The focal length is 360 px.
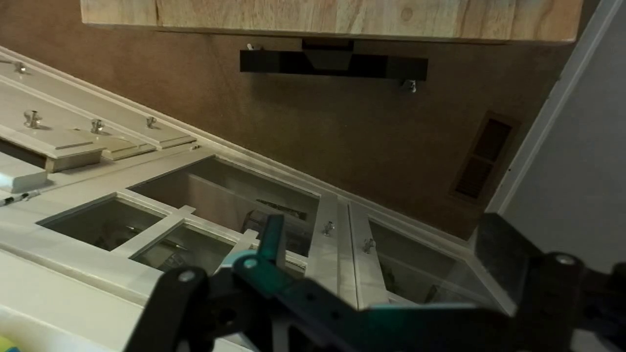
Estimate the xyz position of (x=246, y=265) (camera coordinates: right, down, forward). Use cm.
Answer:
(-2.2, 2.7, 11.3)

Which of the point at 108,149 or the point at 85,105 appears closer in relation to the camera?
the point at 108,149

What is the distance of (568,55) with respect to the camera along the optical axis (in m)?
1.27

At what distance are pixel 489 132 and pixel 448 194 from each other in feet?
0.91

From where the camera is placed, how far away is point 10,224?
1.497ft

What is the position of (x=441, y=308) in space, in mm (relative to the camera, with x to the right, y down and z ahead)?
(34, 35, 97)

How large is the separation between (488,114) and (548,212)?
16.04 inches

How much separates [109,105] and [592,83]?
1594 millimetres

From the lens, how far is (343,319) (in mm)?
84

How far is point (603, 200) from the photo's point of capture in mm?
931

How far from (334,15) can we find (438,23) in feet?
0.41

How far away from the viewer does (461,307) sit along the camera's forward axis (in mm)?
97

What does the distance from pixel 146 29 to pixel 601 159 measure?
1149 millimetres

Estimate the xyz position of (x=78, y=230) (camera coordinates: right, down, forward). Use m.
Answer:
(-0.369, 0.081, 0.560)

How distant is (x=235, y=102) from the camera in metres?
1.35

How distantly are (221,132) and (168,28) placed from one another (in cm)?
94.0

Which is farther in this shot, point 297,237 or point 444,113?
point 444,113

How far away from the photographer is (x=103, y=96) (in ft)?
4.32

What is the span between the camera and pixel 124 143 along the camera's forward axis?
890mm

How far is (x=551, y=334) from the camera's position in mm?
76

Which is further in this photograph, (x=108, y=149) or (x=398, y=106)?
(x=398, y=106)

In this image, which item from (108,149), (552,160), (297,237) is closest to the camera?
(108,149)

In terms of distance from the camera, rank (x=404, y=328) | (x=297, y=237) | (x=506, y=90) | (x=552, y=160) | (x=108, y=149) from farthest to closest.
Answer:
(x=506, y=90)
(x=552, y=160)
(x=297, y=237)
(x=108, y=149)
(x=404, y=328)
